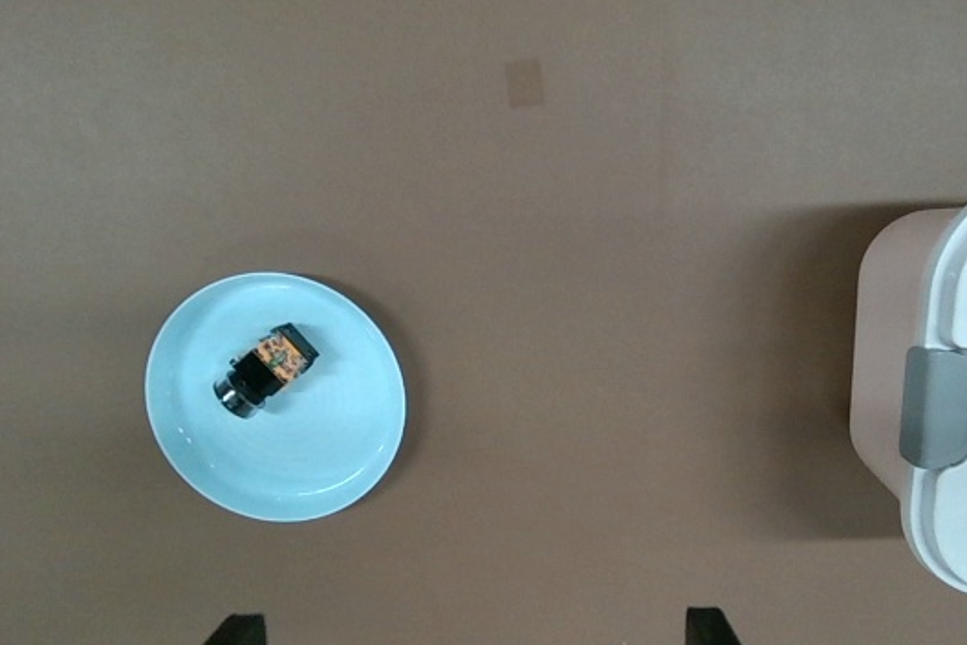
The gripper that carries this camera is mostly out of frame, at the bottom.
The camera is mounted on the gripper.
[request] how far do the fingers have to go forward to get to the light blue saucer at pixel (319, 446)
[reply] roughly 36.5 centimetres
[request] Work out how far left or right the light blue saucer is from the claw.
[reply] left: 14.5 centimetres
